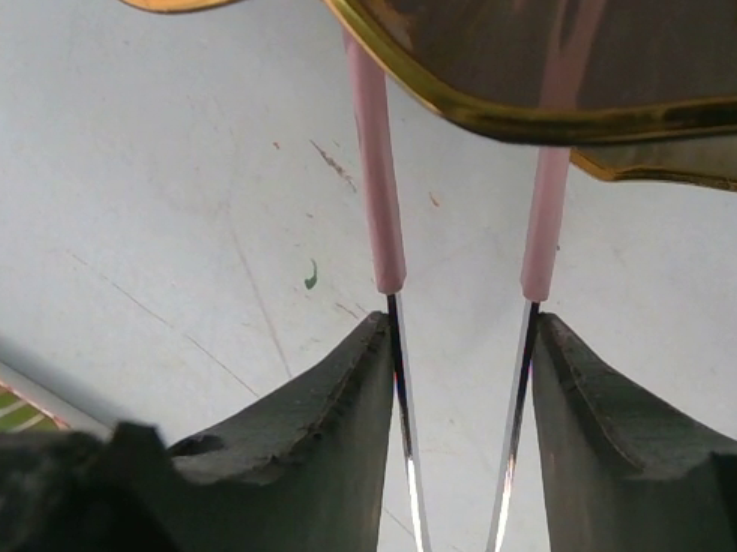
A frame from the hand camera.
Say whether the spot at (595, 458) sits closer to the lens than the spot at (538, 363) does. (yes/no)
Yes.
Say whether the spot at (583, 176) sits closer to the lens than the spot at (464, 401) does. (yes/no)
Yes.
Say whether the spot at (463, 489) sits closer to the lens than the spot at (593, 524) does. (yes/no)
No.
